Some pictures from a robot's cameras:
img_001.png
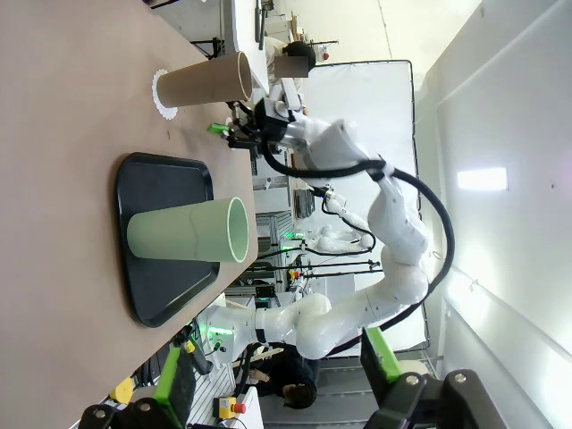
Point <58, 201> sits 295 millimetres from the camera.
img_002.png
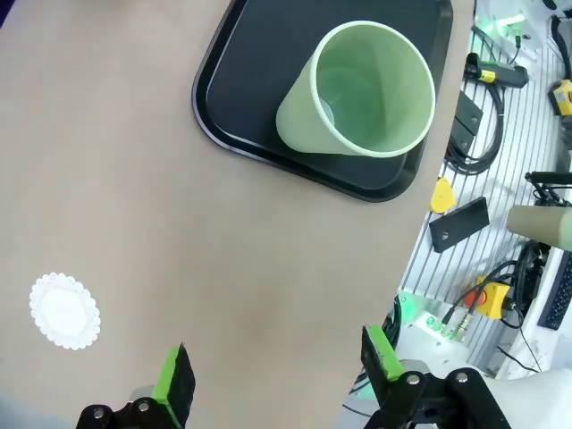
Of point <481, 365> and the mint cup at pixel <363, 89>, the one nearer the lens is the mint cup at pixel <363, 89>.
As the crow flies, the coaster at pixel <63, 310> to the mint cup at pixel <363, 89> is 385 millimetres.
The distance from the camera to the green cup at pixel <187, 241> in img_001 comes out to 396 millimetres.
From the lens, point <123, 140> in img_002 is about 285 millimetres away.
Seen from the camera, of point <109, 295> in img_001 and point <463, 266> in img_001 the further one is point <463, 266> in img_001.
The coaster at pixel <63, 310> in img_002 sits 297 millimetres from the camera.
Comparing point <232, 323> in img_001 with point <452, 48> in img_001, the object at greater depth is point <452, 48> in img_001.
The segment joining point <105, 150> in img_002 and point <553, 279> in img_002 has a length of 903 millimetres.
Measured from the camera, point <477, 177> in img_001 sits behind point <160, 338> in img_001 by 2350 millimetres.
